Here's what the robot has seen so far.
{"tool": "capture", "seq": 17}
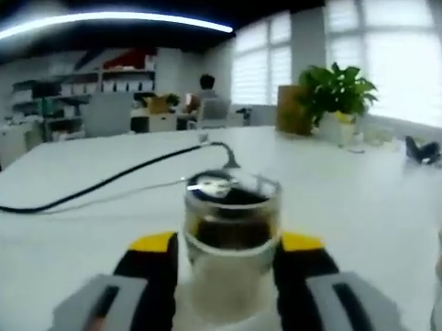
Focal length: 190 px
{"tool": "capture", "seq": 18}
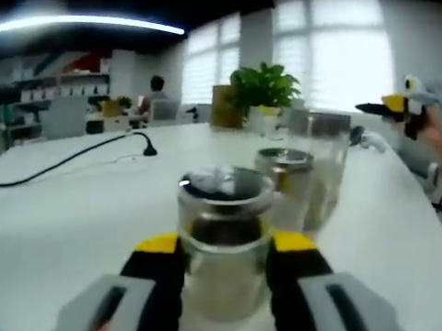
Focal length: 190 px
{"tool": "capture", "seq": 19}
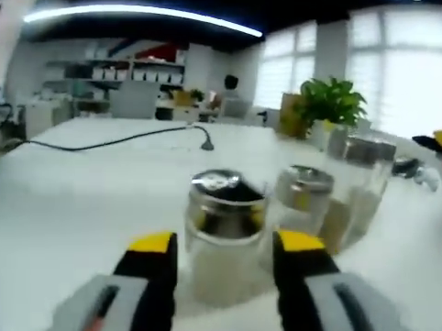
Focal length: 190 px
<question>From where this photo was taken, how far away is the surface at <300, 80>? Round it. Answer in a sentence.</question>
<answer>The depth is 2.92 meters.</answer>
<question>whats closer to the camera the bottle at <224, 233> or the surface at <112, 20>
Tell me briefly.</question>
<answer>The bottle at <224, 233>.</answer>
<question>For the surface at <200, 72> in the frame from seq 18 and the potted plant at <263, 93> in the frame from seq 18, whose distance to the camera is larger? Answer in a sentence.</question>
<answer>That would be the surface at <200, 72> in the frame from seq 18.</answer>
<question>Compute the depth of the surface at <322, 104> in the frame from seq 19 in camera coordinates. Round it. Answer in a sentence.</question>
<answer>Its depth is about 0.78 meters.</answer>
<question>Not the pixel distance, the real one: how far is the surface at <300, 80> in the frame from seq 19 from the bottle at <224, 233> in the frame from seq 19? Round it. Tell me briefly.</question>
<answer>~3.49 meters</answer>
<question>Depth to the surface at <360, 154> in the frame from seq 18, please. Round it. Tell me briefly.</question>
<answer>Looks like 0.52 meters.</answer>
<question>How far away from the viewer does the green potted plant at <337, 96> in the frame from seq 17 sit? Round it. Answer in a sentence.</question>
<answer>I'd estimate 0.67 meters.</answer>
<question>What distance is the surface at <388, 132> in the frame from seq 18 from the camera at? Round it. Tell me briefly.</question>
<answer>1.50 meters from the camera.</answer>
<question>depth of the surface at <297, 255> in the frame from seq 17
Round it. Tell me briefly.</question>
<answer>Approximately 0.08 meters.</answer>
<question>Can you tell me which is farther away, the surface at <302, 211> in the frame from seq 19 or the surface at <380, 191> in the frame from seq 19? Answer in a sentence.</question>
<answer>The surface at <380, 191> in the frame from seq 19 sits farther back.</answer>
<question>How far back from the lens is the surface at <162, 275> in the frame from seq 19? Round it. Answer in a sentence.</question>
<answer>It's 0.07 meters away.</answer>
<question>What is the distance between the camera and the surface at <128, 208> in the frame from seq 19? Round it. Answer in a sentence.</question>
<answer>It's about 0.20 meters away.</answer>
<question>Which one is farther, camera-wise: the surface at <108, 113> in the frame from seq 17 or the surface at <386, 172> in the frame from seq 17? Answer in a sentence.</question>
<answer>The farther one is the surface at <108, 113> in the frame from seq 17.</answer>
